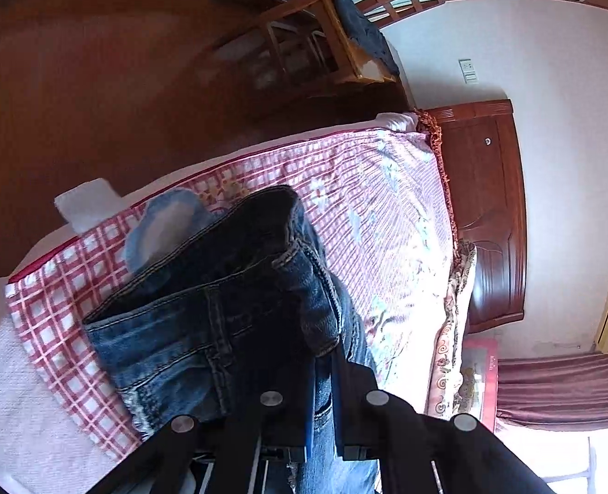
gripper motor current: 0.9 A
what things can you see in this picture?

there's a pair of jeans, a bed with a checked and floral cover, a wooden headboard, a wooden chair, a curtain and a black gripper.

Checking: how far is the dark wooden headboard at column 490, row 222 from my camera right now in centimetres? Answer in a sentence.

Measured from the camera, the dark wooden headboard at column 490, row 222 is 162.4 centimetres away.

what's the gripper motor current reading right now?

the gripper motor current is 0.9 A.

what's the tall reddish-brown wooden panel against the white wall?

it's the headboard of a bed.

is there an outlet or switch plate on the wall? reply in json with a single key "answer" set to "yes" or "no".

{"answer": "yes"}

